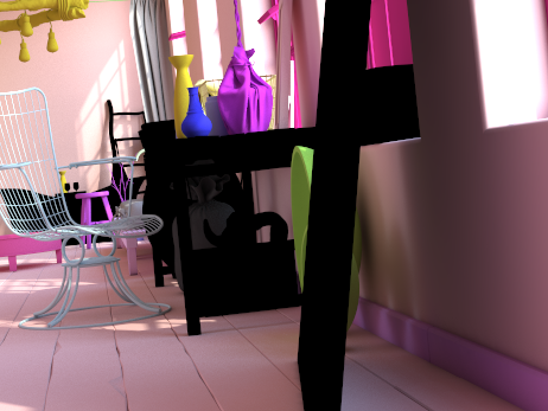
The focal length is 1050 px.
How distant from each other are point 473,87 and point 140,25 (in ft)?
30.0

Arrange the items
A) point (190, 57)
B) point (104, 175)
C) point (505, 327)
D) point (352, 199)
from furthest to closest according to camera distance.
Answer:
point (104, 175)
point (190, 57)
point (505, 327)
point (352, 199)

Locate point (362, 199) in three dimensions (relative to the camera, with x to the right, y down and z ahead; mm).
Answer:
(338, -25, 4064)

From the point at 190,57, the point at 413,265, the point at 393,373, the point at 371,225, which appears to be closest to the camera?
the point at 393,373

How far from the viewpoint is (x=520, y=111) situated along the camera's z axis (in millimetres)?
2775

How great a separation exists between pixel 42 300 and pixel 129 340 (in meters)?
2.12

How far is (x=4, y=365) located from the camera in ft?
13.3

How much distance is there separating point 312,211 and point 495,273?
70 centimetres

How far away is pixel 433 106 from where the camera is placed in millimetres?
3137

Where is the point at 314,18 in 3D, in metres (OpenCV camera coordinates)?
(0.18, -0.81, 4.53)

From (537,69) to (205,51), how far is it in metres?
6.21

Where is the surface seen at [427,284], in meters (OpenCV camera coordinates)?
(0.48, 0.25, 3.38)

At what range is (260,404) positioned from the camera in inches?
117

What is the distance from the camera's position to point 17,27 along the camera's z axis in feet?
30.6

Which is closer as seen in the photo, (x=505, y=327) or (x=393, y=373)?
(x=505, y=327)

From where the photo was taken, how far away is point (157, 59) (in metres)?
11.6

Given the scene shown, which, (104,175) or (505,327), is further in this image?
(104,175)

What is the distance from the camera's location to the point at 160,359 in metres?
3.85

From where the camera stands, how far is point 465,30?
281cm

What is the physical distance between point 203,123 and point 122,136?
918cm

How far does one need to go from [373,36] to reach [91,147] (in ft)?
30.7

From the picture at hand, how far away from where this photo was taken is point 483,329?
2.94m

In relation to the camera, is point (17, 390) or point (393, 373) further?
point (17, 390)
